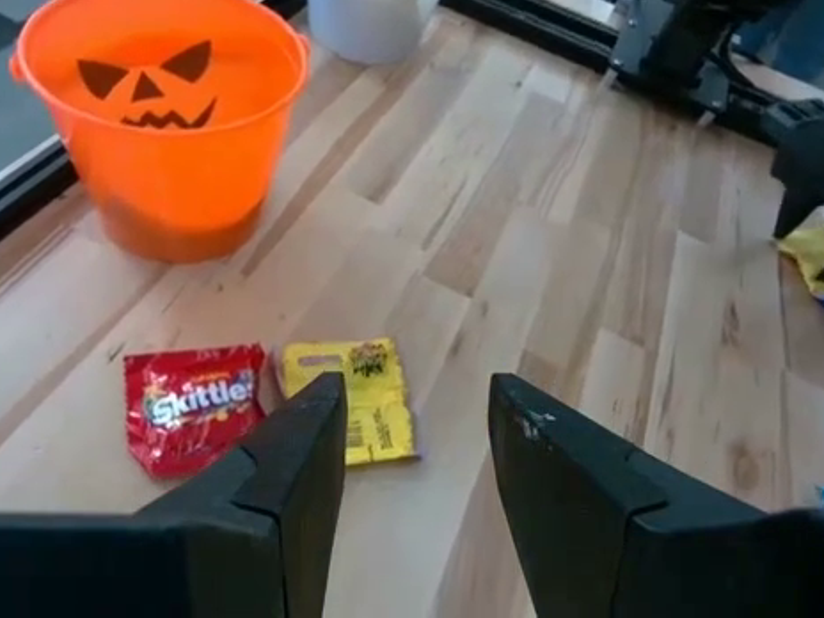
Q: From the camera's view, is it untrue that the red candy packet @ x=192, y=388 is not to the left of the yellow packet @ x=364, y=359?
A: Yes
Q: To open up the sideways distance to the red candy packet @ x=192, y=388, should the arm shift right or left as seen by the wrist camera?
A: Right
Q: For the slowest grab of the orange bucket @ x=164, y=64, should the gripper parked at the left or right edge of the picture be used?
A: Right
